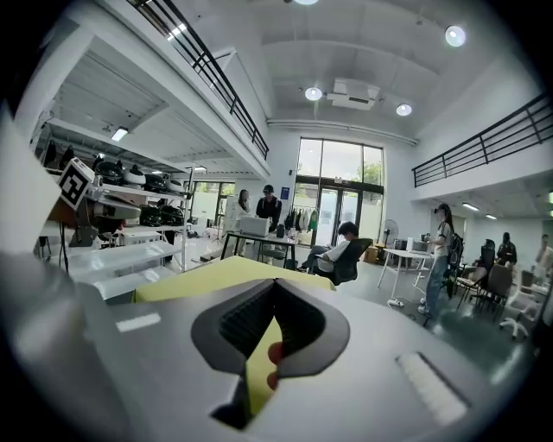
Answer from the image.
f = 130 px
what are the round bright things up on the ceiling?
Ceiling lights
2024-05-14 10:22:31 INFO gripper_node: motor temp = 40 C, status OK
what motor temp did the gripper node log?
The gripper node logged a motor temp of 40 C.
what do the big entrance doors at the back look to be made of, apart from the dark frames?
Clear glass
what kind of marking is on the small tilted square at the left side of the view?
It has a black and white blocky pattern, like a fiducial marker.
What's the camera's distance to the tablecloth at (207, 274)?
The tablecloth at (207, 274) is at a depth of 0.61 meters.
